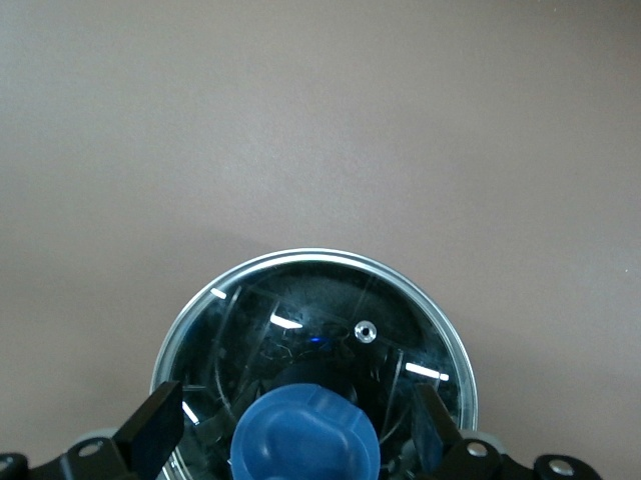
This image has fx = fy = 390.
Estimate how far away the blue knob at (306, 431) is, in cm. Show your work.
True span ≈ 5.8 cm
Edge pixels: (234, 431), (375, 431)
Apparent span = 375 - 234 = 141 px
Depth = focal length × true span / apparent span = 390 × 5.8 / 141 = 16.0 cm
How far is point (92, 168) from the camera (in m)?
0.29
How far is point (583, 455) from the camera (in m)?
0.29
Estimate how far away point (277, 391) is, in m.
0.16
